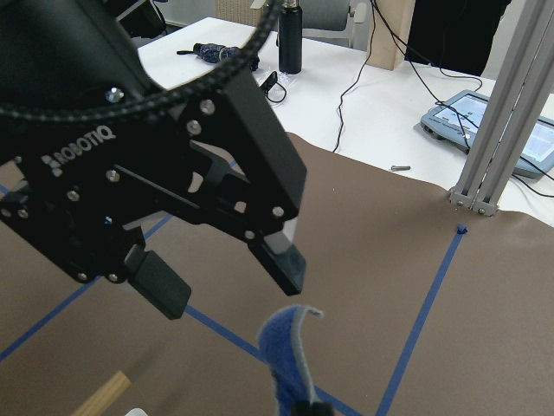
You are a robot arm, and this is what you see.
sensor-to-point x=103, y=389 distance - 32 centimetres
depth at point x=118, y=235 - 20 centimetres
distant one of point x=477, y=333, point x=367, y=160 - point x=367, y=160
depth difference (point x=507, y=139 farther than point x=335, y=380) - 9 centimetres
